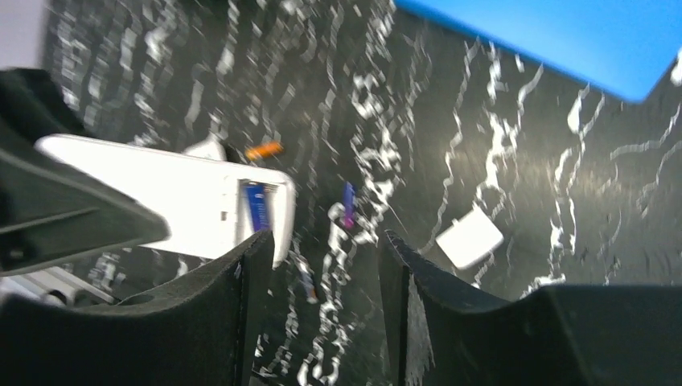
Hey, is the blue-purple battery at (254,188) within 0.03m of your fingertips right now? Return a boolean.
False

